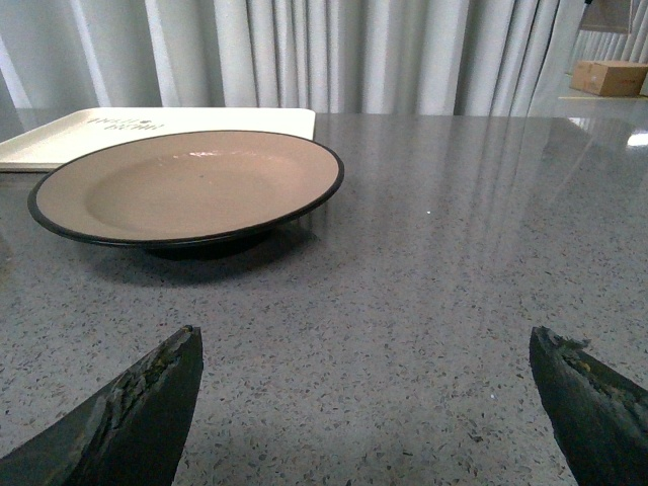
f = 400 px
The arm's lateral step to align the jaws with the plate at (180, 189) is 13.3 cm left.
The approach-axis offset between the TCP and the plate at (180, 189) is 25.2 cm.
